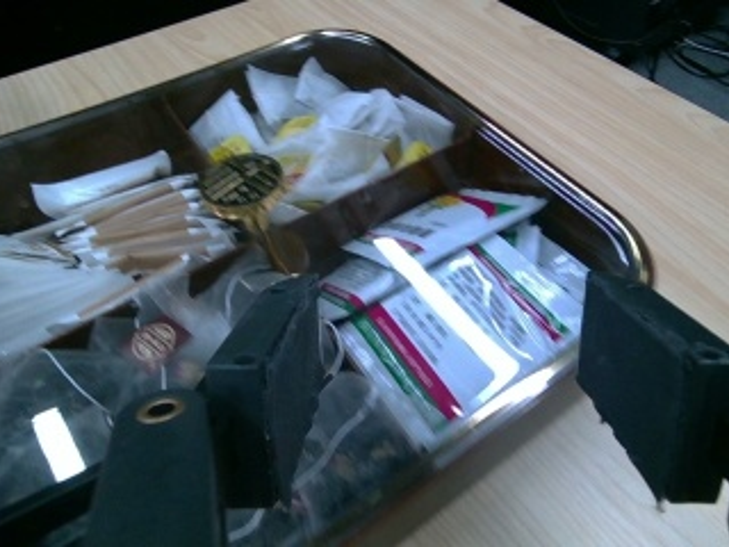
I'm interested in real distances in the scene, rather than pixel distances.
Operator: So how far is the spot at (714,144) from the spot at (723,336)?
Robot: 15.9 cm
Operator: What's the camera depth reading for the spot at (725,185)?
Robot: 29.2 cm
Operator: Tell me how far into the scene the spot at (714,144) sits, measured from the camera.
Robot: 31.6 cm
Operator: The spot at (390,190) is less than 20 cm from camera, true?
Robot: no
Operator: Need depth of the spot at (443,60) from the camera.
Robot: 39.8 cm
Operator: Quick one: depth of the spot at (121,322)?
Robot: 19.6 cm
Operator: In this photo, does the spot at (643,418) lie less than 3 cm from the point the shot was taken from?
Robot: no
Operator: Depth to the spot at (723,336), please.
Robot: 23.1 cm
